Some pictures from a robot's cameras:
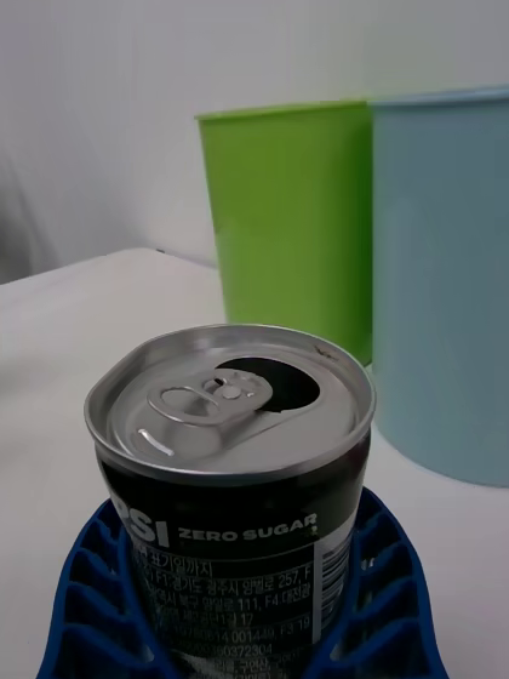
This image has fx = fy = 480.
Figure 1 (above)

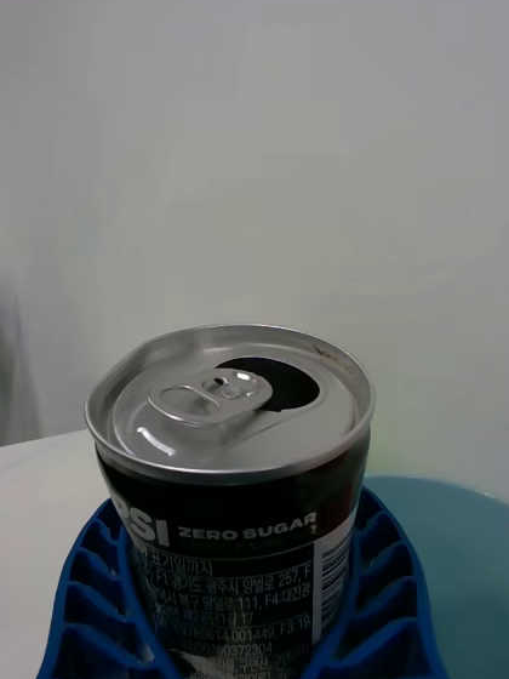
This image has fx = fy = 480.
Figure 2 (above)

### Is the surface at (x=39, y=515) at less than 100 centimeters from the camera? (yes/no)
yes

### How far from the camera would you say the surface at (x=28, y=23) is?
about 97.1 centimeters

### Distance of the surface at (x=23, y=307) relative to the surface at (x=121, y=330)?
about 65.4 centimeters

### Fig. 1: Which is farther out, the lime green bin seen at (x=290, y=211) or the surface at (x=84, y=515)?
the lime green bin seen at (x=290, y=211)

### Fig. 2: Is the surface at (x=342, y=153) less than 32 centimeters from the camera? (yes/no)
no

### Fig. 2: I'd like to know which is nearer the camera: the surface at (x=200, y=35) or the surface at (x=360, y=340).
the surface at (x=360, y=340)

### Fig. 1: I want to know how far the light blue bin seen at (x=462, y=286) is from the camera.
about 25.0 centimeters

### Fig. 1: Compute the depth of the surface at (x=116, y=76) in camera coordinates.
about 74.7 centimeters

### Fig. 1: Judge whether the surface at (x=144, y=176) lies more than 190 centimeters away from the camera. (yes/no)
no

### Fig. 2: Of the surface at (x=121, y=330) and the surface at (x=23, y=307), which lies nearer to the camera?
the surface at (x=121, y=330)

